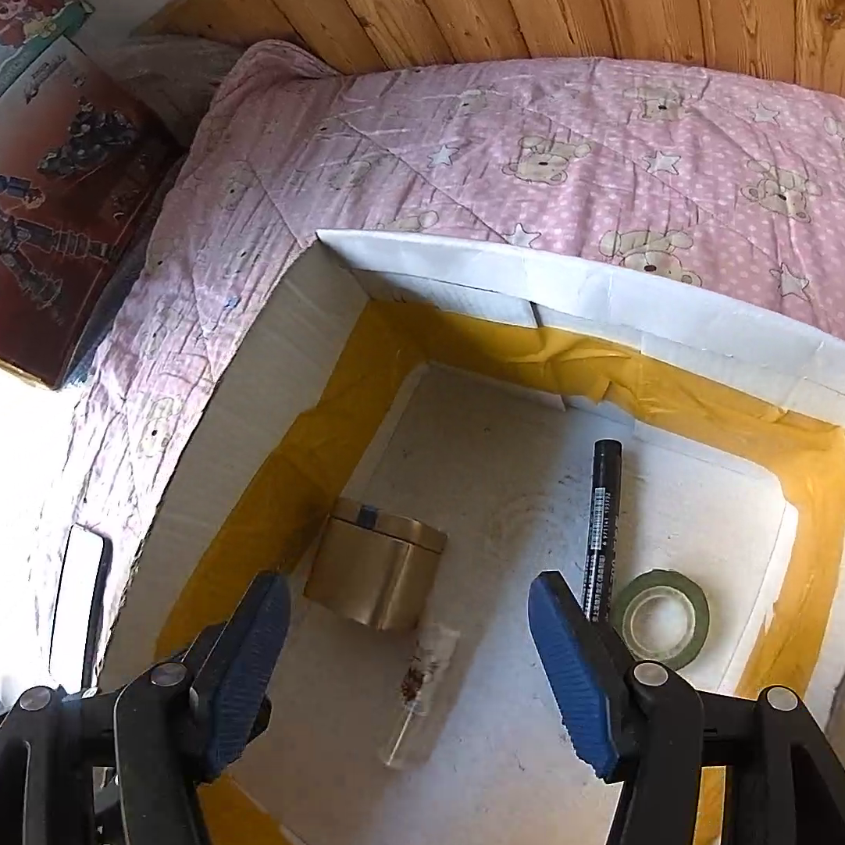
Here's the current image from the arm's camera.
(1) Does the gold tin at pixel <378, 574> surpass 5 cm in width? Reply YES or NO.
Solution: YES
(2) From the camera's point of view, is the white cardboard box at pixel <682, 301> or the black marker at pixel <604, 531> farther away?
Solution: black marker
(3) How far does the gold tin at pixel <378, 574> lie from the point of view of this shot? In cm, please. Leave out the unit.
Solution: 20.5
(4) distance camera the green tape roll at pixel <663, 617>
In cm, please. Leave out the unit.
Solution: 18.4
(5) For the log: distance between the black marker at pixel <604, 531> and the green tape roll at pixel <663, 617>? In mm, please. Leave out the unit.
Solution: 49
